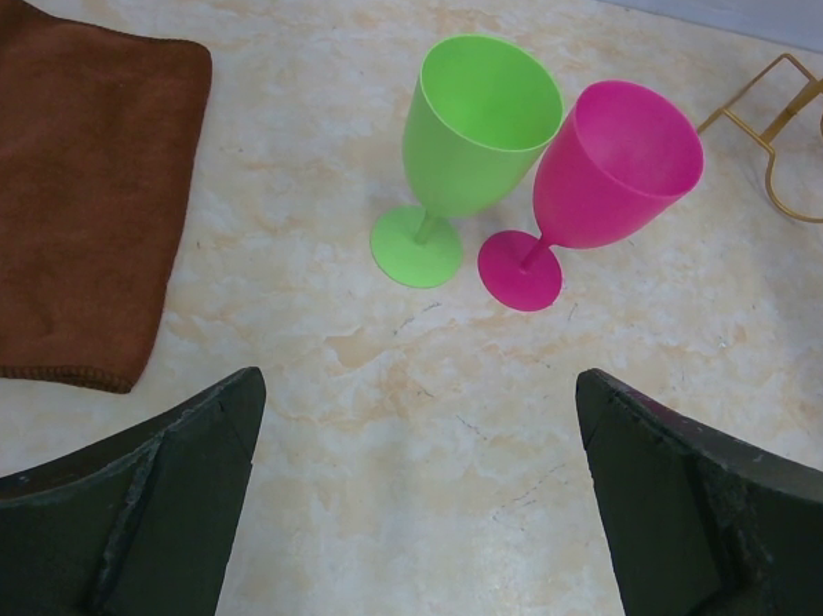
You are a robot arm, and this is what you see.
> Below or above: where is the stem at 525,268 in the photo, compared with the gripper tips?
above
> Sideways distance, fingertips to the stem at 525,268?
right by 3.4 inches
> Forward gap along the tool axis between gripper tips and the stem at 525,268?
around 9.2 inches
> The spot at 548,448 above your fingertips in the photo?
no
